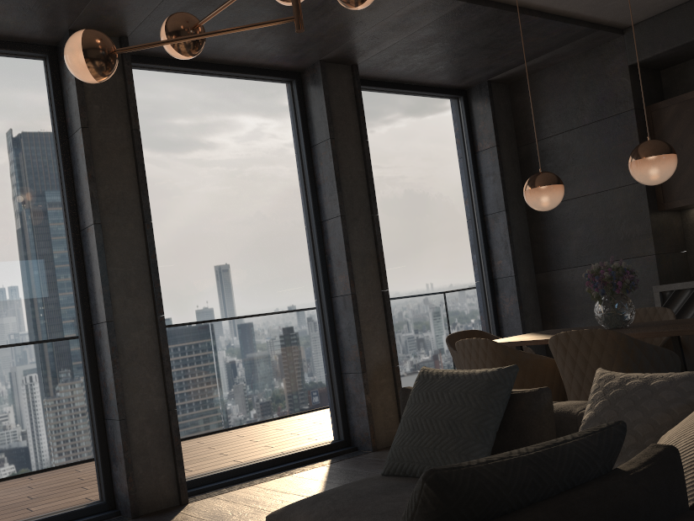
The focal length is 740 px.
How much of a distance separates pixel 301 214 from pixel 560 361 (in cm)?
277

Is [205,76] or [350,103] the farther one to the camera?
[350,103]

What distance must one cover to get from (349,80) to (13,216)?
2777mm

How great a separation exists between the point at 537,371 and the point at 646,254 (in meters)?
2.81

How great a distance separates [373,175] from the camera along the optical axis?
20.8 ft

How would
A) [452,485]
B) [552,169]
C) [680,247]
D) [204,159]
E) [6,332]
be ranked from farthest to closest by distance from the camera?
1. [552,169]
2. [680,247]
3. [204,159]
4. [6,332]
5. [452,485]

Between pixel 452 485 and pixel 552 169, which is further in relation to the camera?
pixel 552 169

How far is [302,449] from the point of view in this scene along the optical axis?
18.1ft

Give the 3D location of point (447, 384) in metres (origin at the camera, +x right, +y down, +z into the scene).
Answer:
(0.39, 0.49, 2.92)

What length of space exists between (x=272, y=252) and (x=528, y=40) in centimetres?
264

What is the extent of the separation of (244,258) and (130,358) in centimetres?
125

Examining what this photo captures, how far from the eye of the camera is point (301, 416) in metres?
5.55

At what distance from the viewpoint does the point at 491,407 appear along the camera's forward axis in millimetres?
2717

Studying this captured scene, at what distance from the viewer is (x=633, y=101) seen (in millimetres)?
6222

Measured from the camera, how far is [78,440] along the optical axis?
452 centimetres

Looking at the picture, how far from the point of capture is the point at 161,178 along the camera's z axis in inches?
202

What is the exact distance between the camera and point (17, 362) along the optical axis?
4368 millimetres

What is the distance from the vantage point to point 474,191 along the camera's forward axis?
7.07 meters

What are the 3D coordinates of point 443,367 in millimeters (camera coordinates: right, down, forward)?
(851, 942, 6534)

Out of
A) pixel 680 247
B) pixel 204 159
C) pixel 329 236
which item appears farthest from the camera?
pixel 680 247

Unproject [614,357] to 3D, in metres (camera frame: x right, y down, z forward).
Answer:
(1.20, 0.44, 3.37)

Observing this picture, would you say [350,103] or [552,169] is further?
[552,169]

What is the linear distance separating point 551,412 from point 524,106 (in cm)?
487
